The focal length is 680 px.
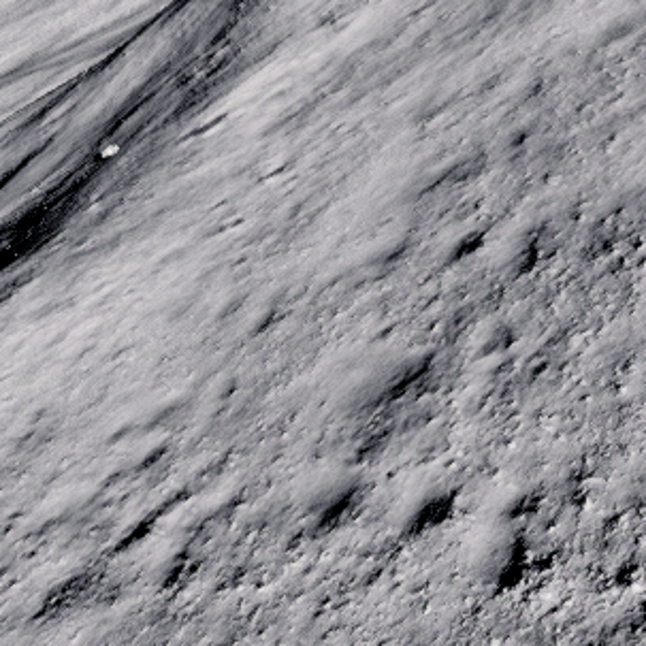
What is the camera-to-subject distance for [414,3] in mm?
16300

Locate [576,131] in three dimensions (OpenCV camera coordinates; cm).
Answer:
(371, -275, 1015)

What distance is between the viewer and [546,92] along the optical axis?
1122cm

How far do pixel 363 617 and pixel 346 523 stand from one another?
112 cm

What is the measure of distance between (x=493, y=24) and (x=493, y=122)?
3.33 meters

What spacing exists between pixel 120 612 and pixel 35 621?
4.58 ft

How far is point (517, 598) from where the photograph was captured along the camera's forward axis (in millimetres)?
5868

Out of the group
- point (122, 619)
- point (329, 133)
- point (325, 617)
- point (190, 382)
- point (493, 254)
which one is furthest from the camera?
point (329, 133)

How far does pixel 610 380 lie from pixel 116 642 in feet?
20.6

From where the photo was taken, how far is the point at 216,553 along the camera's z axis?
26.0 ft

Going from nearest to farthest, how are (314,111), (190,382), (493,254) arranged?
(493,254), (190,382), (314,111)

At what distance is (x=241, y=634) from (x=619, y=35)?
10565 mm

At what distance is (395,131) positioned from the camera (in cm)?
1289

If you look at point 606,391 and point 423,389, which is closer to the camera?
point 606,391

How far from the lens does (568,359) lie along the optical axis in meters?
7.40

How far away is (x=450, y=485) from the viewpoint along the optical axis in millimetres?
7019

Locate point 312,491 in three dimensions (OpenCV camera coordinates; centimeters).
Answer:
(-12, 201, 789)

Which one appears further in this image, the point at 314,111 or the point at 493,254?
the point at 314,111

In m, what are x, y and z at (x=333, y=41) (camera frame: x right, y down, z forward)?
(0.29, -6.81, 17.48)

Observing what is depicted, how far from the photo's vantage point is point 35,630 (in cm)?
842

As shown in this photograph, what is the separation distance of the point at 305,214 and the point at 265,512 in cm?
615

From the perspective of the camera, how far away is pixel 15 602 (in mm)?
8945

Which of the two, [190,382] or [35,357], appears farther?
[35,357]
